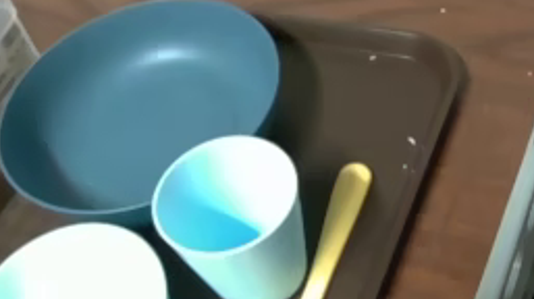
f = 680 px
width of the light blue cup at pixel (225, 194)? No need to be exact. Answer in a sentence. -> For the light blue cup at pixel (225, 194), the width is 0.10 m.
When you look at this picture and think about how far things are from the camera, which would you say is nearer, the light blue cup at pixel (225, 194) or the bowl at pixel (154, 79)? Answer in a sentence. -> Of the light blue cup at pixel (225, 194) and the bowl at pixel (154, 79), nearest the camera position is the light blue cup.
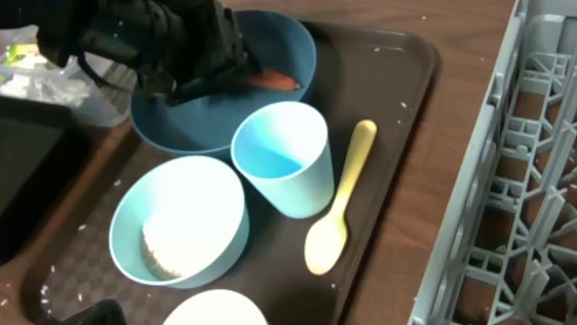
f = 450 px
When you look at this picture and think about how far things are from the camera, which would you say is nearer, the brown tray or the light blue cup at pixel (281, 159)? Answer in a sentence. -> Of the brown tray and the light blue cup at pixel (281, 159), nearest the camera position is the light blue cup.
